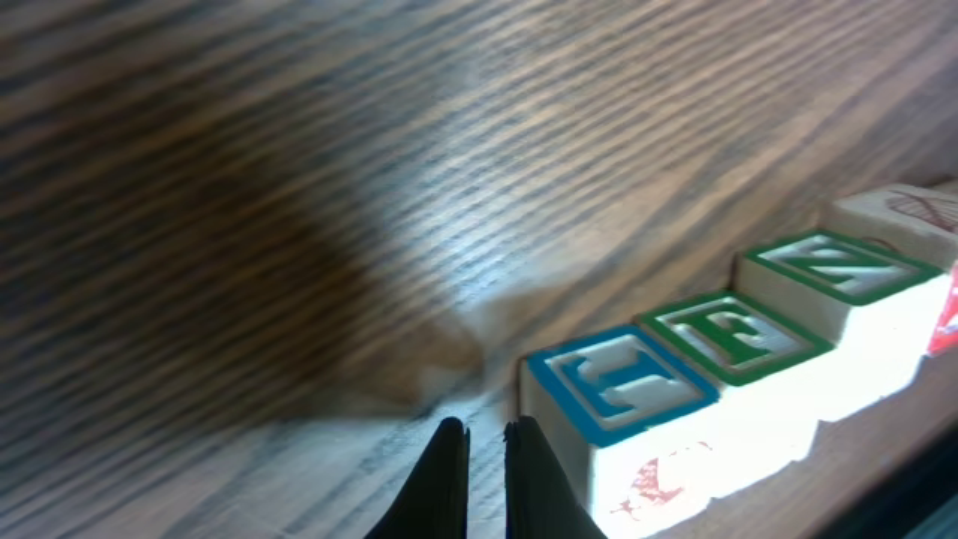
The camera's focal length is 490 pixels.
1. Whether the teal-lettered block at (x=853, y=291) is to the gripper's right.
Yes.
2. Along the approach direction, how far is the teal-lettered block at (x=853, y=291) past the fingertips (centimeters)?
About 1.8 cm.
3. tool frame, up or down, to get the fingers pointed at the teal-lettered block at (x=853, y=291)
Up.
